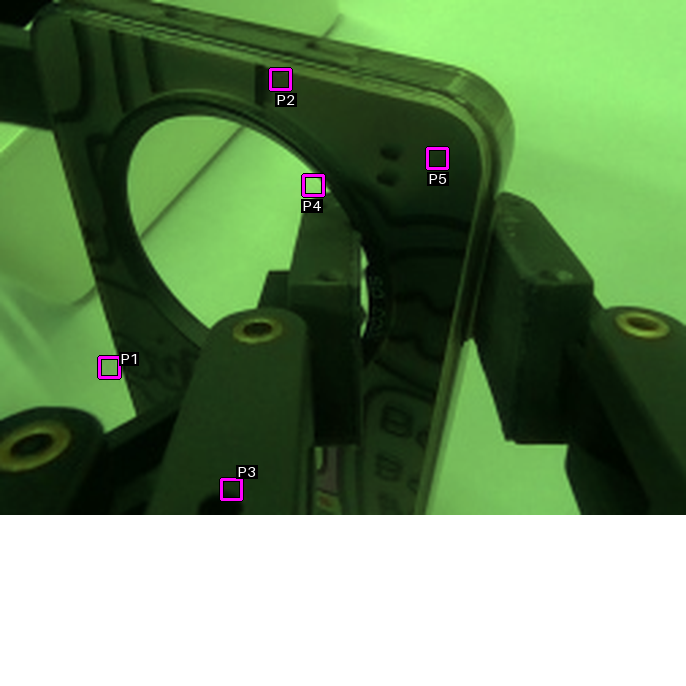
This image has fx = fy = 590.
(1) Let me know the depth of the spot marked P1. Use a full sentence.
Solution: Measured from the camera, the spot marked P1 is 30.8 cm away.
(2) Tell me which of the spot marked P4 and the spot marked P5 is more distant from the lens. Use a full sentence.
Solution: Of the pair the spot marked P4 and the spot marked P5, the one farther out is the spot marked P4.
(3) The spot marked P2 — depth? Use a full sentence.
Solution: In camera coordinates, the spot marked P2 has a depth of 7.6 cm.
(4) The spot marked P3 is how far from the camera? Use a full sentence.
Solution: The z-distance from the camera to the spot marked P3 is 4.6 cm.
